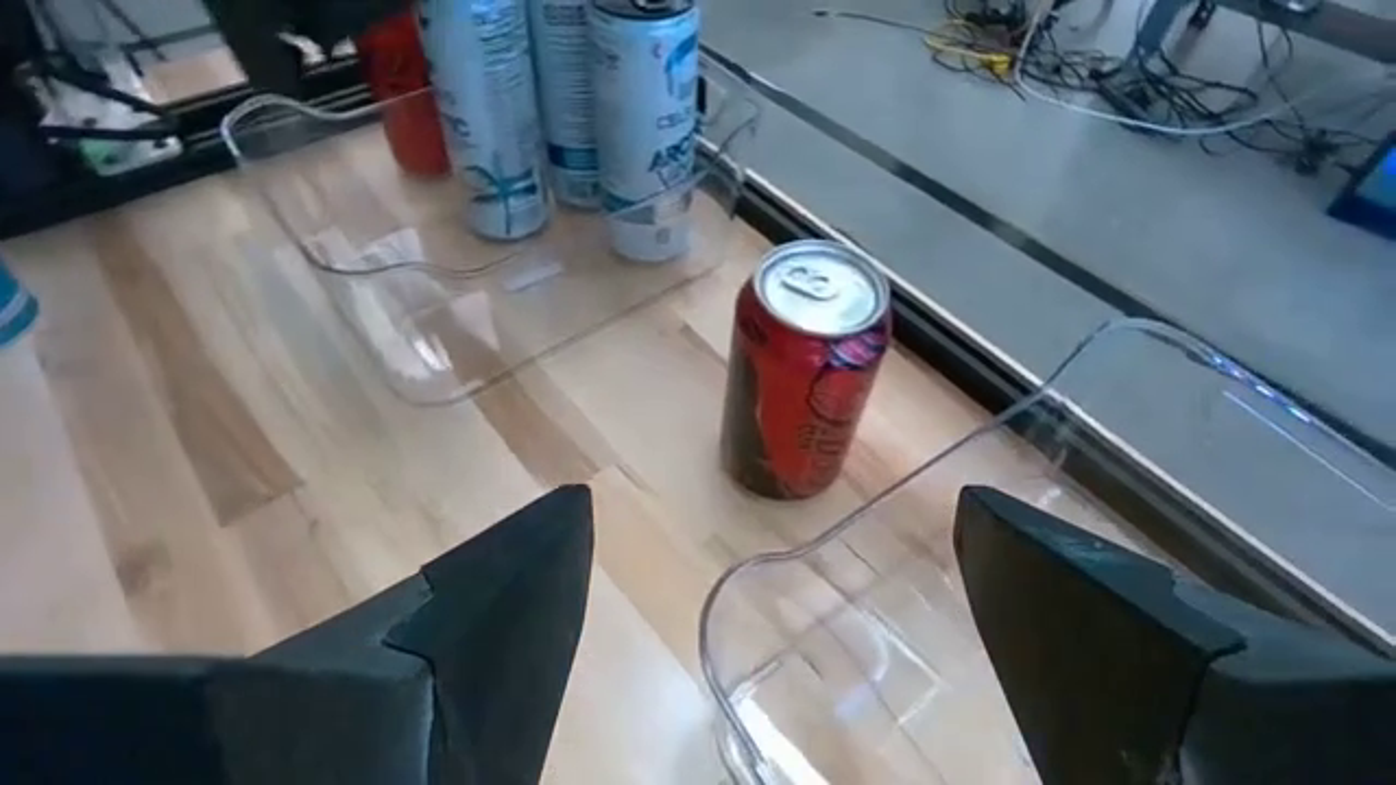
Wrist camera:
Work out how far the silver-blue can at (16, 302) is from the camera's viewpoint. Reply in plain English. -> Looking through the camera, the silver-blue can at (16, 302) is about 397 mm away.
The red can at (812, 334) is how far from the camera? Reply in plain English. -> The red can at (812, 334) is at a depth of 271 mm.
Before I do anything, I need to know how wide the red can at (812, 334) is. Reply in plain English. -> The real-world width of the red can at (812, 334) is close to 62 mm.
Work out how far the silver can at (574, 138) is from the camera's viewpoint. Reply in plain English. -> The depth of the silver can at (574, 138) is 441 mm.
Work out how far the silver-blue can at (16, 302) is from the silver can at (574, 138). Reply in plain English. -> The straight-line distance between the silver-blue can at (16, 302) and the silver can at (574, 138) is 328 mm.
